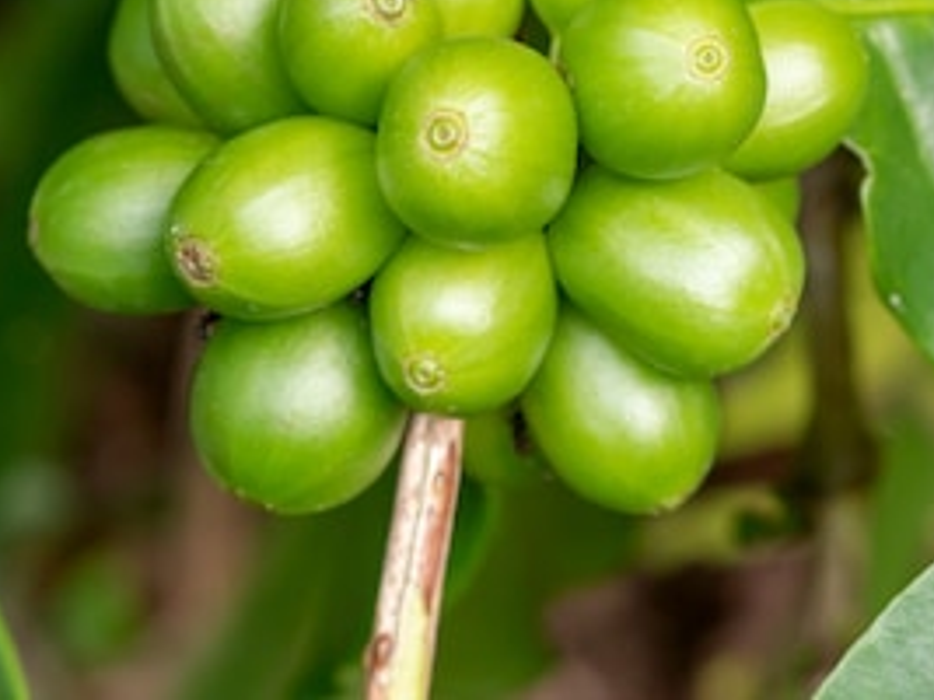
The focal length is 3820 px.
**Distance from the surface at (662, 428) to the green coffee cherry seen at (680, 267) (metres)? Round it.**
Approximately 0.01 m

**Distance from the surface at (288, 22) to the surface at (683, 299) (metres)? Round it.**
Approximately 0.03 m

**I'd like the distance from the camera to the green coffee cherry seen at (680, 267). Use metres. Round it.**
Approximately 0.21 m

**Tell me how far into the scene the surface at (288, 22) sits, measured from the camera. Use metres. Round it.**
Approximately 0.21 m

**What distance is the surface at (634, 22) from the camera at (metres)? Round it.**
Approximately 0.21 m

